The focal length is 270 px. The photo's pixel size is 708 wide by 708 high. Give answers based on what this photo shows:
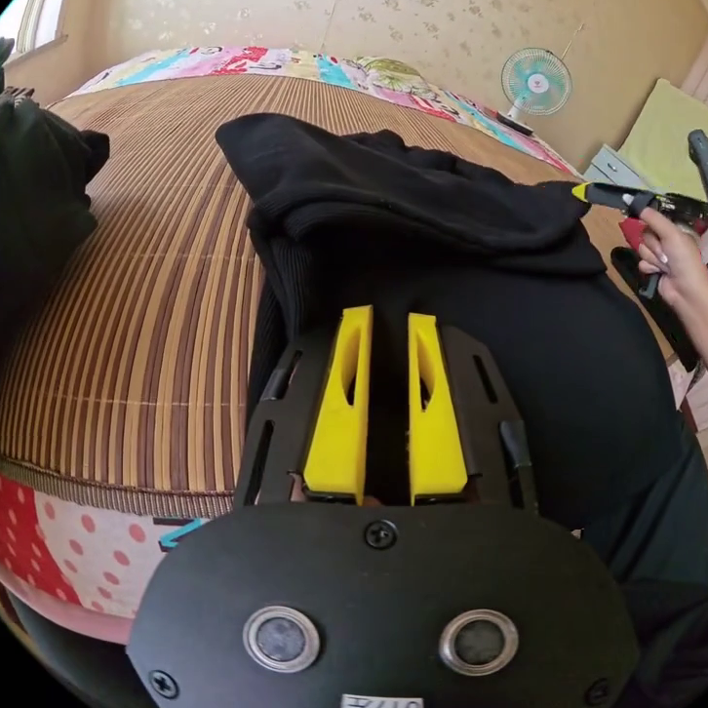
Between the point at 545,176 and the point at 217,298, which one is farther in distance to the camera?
the point at 545,176

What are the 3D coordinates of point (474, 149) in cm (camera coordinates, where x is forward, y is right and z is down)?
(62.3, 34.9, -61.2)

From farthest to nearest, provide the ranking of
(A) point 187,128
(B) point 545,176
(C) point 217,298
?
(B) point 545,176 > (A) point 187,128 > (C) point 217,298

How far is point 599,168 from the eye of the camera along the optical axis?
1552mm

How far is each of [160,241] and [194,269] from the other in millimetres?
57

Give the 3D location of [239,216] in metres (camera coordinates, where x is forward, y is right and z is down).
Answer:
(0.248, -0.122, -0.135)

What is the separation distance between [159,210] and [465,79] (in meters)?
2.21

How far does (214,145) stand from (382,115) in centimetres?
52.6

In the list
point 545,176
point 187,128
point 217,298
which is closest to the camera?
point 217,298

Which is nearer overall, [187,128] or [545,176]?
[187,128]

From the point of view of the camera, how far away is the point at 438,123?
68.1 centimetres

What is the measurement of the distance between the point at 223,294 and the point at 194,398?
85 millimetres

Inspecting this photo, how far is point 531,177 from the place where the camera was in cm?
65.4

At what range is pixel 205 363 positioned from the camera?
176 millimetres

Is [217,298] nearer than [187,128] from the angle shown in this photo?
Yes

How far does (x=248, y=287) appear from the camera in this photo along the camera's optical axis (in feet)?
0.70

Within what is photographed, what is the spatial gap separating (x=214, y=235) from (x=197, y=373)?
0.453 feet

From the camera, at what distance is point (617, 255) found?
18.67 inches

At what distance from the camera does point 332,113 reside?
1.570 ft

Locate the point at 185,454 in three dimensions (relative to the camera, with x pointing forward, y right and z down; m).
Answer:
(0.147, -0.103, 0.062)

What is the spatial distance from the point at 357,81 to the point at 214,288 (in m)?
1.34

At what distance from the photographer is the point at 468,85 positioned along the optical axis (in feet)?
3.98

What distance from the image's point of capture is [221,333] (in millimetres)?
190
